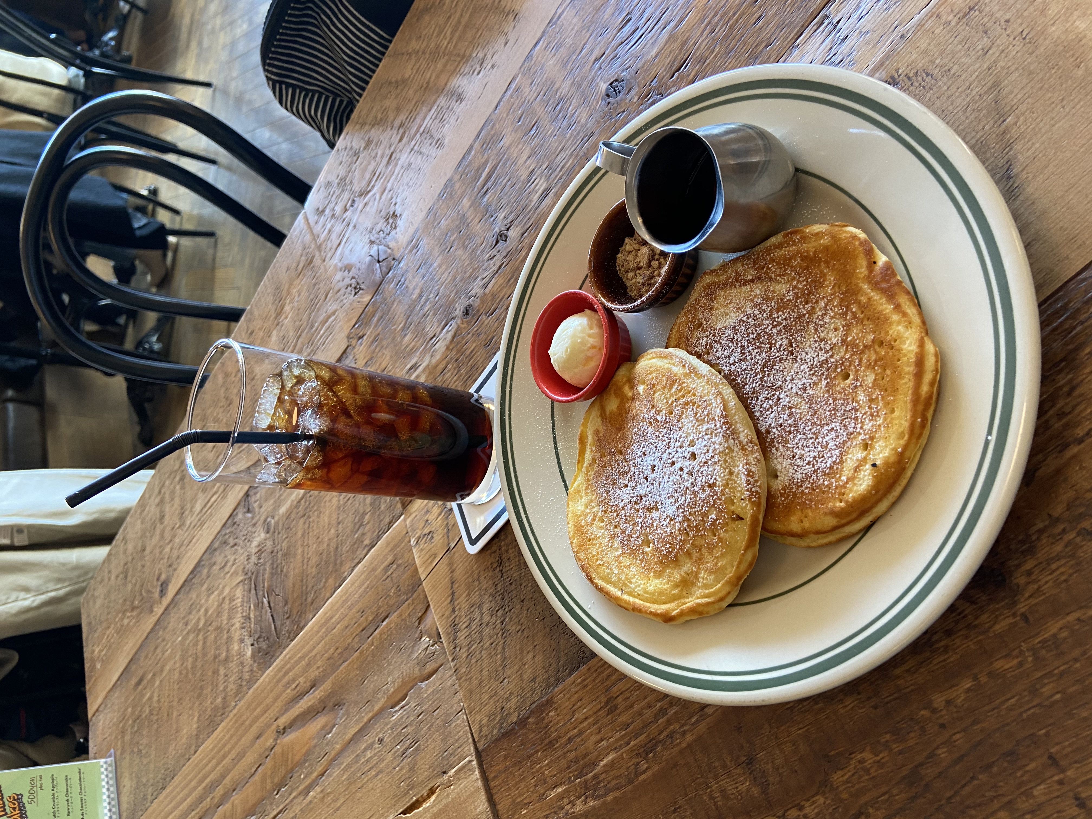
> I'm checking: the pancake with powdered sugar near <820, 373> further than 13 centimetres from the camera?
Yes.
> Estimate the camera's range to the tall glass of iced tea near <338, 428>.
~40.2 centimetres.
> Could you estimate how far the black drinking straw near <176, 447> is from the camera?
~38.6 centimetres.
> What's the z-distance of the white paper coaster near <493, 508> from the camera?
~44.7 centimetres.
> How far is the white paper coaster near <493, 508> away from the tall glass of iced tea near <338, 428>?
~9.0 centimetres.
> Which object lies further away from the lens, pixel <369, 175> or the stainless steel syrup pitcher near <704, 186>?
Pixel <369, 175>.
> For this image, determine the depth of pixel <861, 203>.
~32.8 centimetres.
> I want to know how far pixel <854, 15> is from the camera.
~35.5 centimetres.
